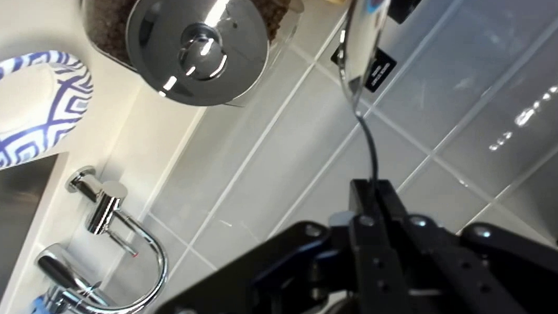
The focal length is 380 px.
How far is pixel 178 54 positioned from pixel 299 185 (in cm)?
29.9

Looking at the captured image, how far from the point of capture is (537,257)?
0.335ft

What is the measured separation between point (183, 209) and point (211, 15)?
419 millimetres

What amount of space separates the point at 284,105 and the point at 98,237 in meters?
0.472

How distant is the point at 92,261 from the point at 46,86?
1.483 feet

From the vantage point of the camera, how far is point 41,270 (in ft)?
2.424

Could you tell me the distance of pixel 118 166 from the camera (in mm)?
697

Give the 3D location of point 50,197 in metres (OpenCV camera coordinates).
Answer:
(-0.370, 0.066, 0.643)

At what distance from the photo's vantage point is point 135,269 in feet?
2.513

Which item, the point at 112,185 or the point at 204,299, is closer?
the point at 204,299

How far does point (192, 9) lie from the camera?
0.345 meters

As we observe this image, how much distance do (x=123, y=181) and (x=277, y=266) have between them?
663mm

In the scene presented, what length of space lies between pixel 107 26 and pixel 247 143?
0.282 m

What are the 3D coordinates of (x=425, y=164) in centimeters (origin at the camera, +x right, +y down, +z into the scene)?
(20.2, 1.0, 52.2)

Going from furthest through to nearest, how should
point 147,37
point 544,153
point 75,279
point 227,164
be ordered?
point 75,279
point 227,164
point 544,153
point 147,37

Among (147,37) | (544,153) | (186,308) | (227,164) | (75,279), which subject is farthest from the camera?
(75,279)

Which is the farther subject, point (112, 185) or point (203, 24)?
point (112, 185)

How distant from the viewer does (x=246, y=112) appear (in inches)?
23.40

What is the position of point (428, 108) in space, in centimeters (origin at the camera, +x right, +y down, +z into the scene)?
(19.8, -6.5, 50.1)

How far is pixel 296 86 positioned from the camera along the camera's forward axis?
1.825 feet

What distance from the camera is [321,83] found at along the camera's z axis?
543mm

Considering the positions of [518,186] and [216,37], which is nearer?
[216,37]

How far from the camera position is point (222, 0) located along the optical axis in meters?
0.343
